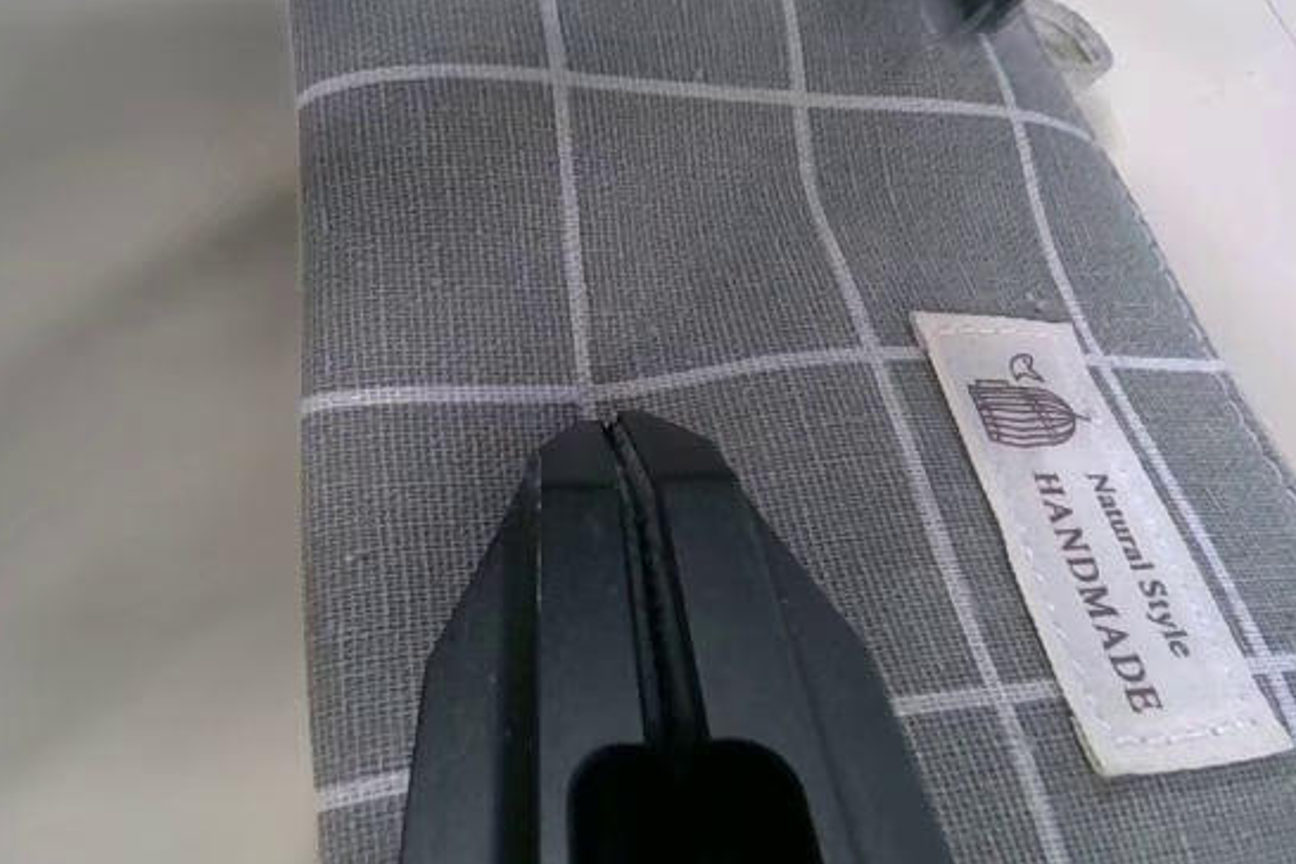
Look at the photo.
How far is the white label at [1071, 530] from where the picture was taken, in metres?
0.104 m.
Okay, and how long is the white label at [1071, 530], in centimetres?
5.5 cm.
